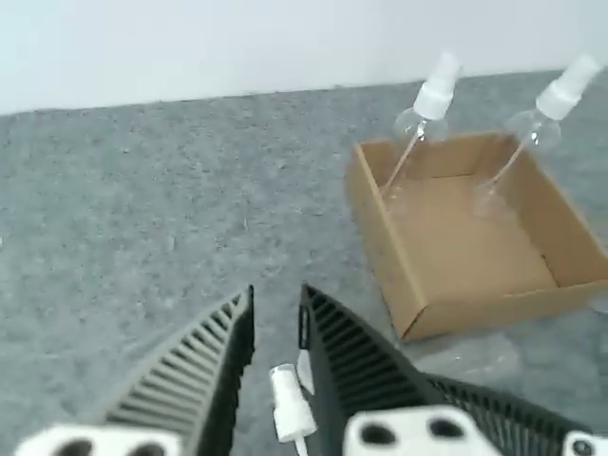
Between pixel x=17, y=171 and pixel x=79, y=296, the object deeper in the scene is pixel x=17, y=171.
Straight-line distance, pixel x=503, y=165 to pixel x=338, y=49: 19 centimeters.
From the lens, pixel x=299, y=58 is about 41 centimeters away.
